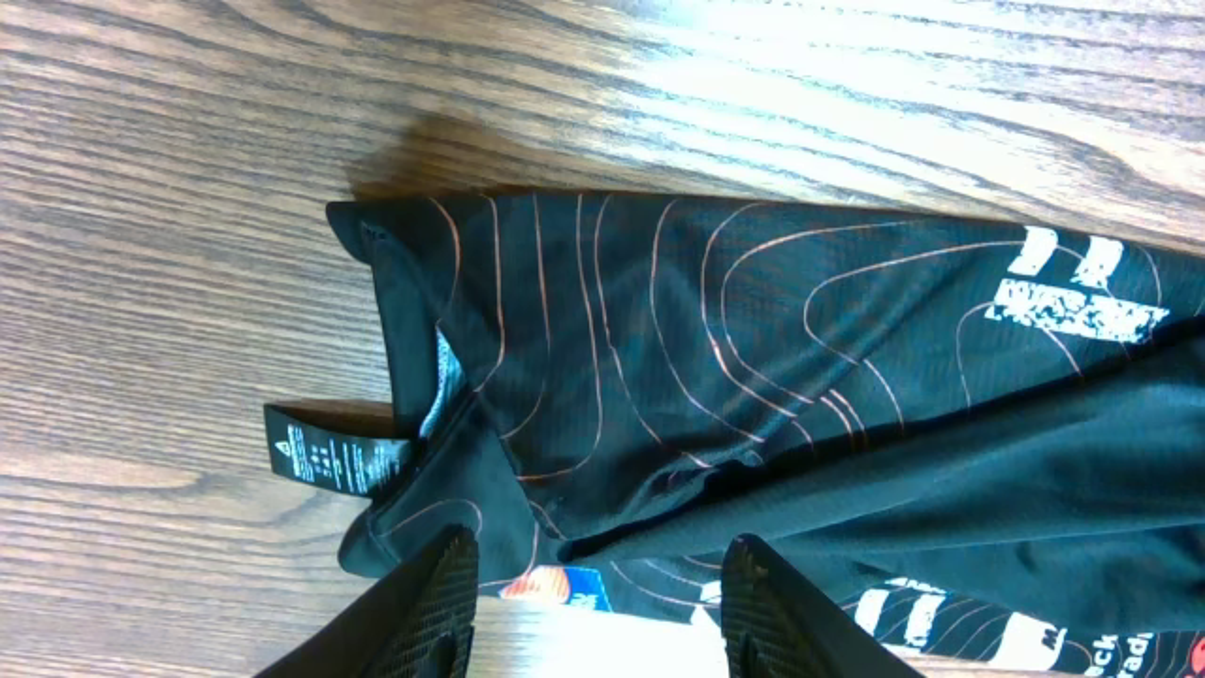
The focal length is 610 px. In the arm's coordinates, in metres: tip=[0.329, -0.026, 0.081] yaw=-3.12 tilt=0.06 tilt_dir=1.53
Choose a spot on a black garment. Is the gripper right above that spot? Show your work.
Black garment: at (872, 387)
Going straight down, the gripper lands at: (603, 319)
Gap right in the image ≈ 0.080 m
Gap up in the image ≈ -0.024 m
Image right, in the arm's axes = (cos(yaw), sin(yaw)) = (cos(-3.12), sin(-3.12)) = (-1.000, -0.022)
Image up, in the arm's axes = (-sin(yaw), cos(yaw)) = (0.022, -1.000)
Move = gap right × image right + gap up × image up = 0.080 × (-1.000, -0.022) + (-0.024) × (0.022, -1.000) = (-0.081, 0.022) m
New position = tip + move = (0.329, -0.026) + (-0.081, 0.022) = (0.248, -0.004) m
Distance to move = √((-0.081)² + 0.022²) = 0.084 m
Lined up (within 0.02 m)? 0.084 ≥ 0.02, so no
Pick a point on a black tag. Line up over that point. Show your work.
Black tag: at (341, 462)
Going straight down, the gripper lands at: (603, 319)
Gap right in the image ≈ -0.084 m
Gap up in the image ≈ -0.057 m
Image right, in the arm's axes = (cos(yaw), sin(yaw)) = (cos(-3.12), sin(-3.12)) = (-1.000, -0.022)
Image up, in the arm's axes = (-sin(yaw), cos(yaw)) = (0.022, -1.000)
Move = gap right × image right + gap up × image up = -0.084 × (-1.000, -0.022) + (-0.057) × (0.022, -1.000) = (0.083, 0.059) m
New position = tip + move = (0.329, -0.026) + (0.083, 0.059) = (0.412, 0.033) m
Distance to move = √(0.083² + 0.059²) = 0.102 m
Lined up before moving (within 0.02 m)? 0.102 ≥ 0.02, so no
